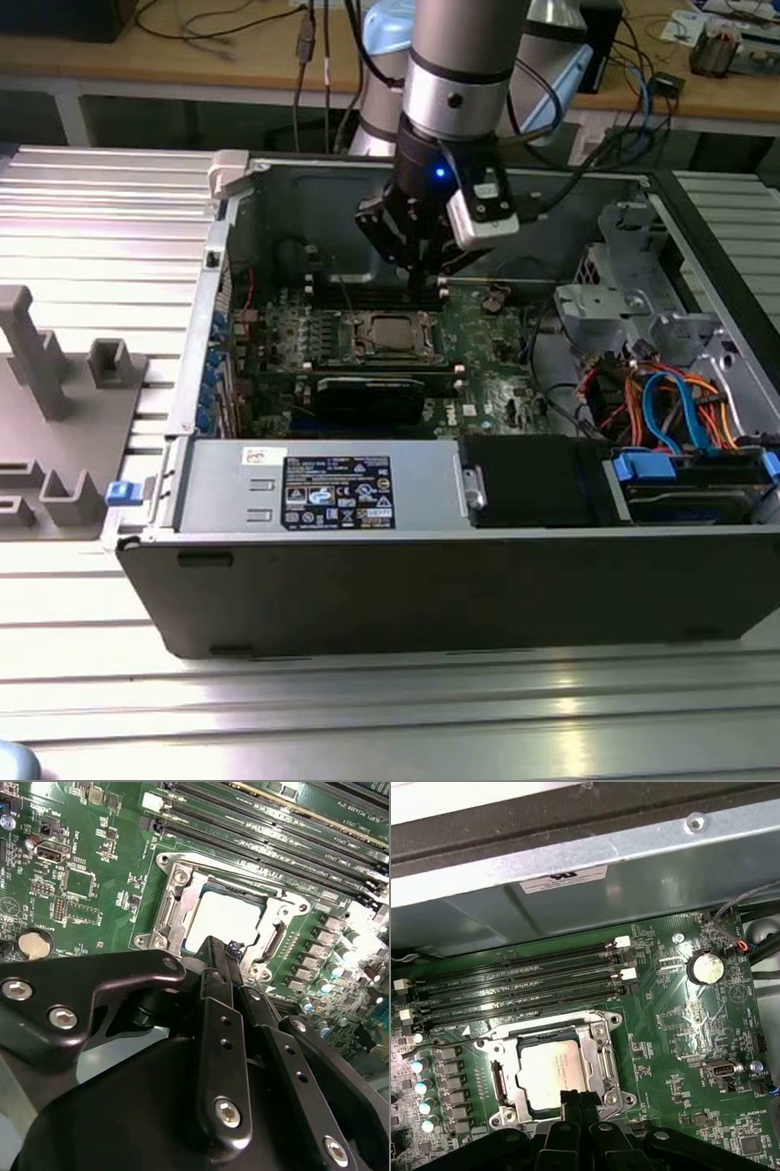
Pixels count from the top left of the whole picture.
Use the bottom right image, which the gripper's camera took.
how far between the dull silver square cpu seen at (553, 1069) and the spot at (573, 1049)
0.019 m
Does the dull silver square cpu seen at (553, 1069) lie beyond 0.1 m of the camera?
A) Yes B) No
A
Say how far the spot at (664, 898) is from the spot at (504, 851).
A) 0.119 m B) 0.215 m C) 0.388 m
A
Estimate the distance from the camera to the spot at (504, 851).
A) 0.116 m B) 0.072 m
B
